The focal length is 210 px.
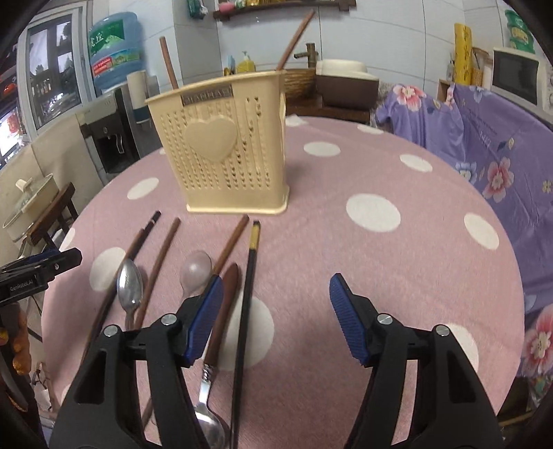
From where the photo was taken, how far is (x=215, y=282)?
103 millimetres

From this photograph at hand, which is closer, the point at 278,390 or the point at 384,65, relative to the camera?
the point at 278,390

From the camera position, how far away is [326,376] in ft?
0.384

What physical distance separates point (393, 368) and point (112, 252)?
308mm

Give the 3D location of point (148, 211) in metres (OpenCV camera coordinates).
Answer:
(-0.194, -0.017, 0.280)

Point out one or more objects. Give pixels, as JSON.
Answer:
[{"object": "window", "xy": [45, 90]}]

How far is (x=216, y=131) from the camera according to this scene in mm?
183

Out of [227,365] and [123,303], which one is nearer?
[227,365]

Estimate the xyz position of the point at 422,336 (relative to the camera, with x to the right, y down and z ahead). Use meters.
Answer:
(0.061, 0.047, 0.064)

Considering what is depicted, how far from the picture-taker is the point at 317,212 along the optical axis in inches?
9.64

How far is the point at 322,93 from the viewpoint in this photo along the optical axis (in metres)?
0.657

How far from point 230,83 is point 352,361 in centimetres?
24.0

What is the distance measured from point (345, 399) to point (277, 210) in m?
0.204

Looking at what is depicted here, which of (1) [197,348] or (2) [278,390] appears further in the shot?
(2) [278,390]

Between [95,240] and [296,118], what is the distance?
536 mm

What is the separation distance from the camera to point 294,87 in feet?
2.336

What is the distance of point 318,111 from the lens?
0.684 meters

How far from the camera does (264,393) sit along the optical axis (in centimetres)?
11.1
